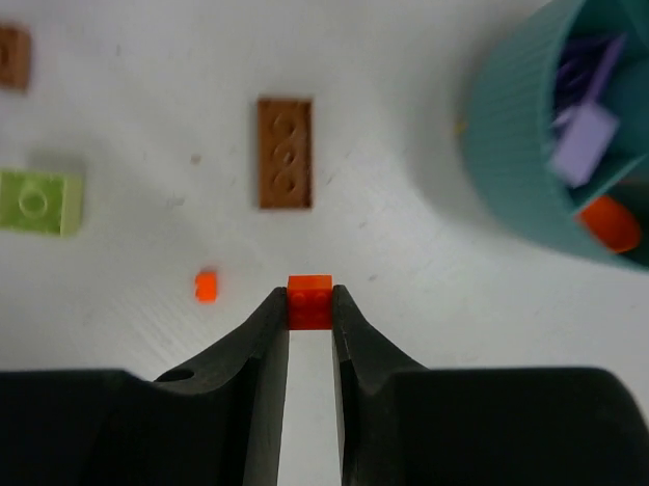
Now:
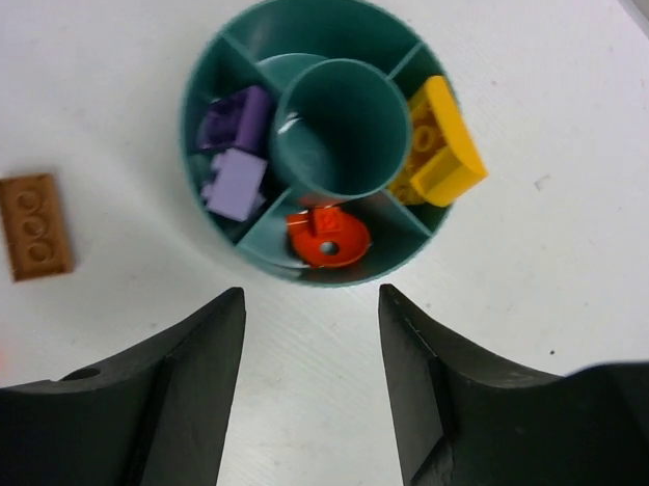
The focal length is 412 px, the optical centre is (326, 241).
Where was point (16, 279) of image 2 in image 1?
[260, 207]
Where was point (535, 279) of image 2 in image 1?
out of view
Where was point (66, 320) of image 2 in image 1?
[293, 259]
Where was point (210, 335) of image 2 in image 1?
on the gripper
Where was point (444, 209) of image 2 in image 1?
out of view
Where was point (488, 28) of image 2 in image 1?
out of view
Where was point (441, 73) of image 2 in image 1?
out of view
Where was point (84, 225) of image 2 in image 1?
[327, 162]
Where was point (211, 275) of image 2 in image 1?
[438, 237]
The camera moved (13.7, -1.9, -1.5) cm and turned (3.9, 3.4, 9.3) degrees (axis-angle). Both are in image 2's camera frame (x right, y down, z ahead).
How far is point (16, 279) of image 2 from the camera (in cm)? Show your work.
Match in image 1: (260, 207)
Lens distortion: small
With the camera's turn undone = (260, 207) rotated by (-3.9, -3.4, -9.3) degrees = (233, 248)
Shift in x = 233 - 16 = 217 px
Pixels from centre = 233 - 326 = -93 px
Depth = (focal length * move right - pixels from centre * move ahead) / shift = (412 * 13.7 - (-93) * (-1.5)) / 217 = (5644.4 - 139.5) / 217 = 5504.9 / 217 = 25.4 cm
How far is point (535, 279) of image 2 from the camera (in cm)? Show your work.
Match in image 1: out of view, so can't triangulate
Estimated depth ≈ 34.9 cm
